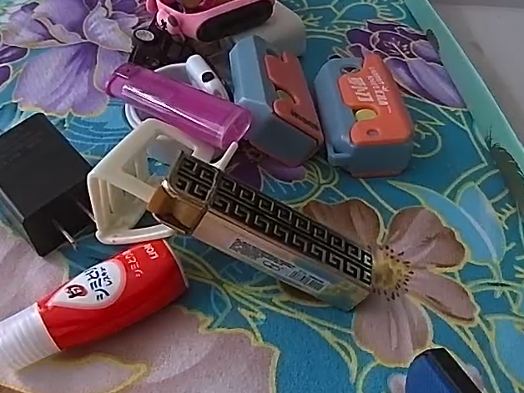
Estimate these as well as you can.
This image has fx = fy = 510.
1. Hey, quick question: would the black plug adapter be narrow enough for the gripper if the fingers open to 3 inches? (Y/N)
Y
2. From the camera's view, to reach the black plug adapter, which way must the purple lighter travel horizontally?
Left
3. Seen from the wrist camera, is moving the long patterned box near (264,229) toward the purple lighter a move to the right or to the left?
Left
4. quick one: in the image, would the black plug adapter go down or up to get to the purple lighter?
Up
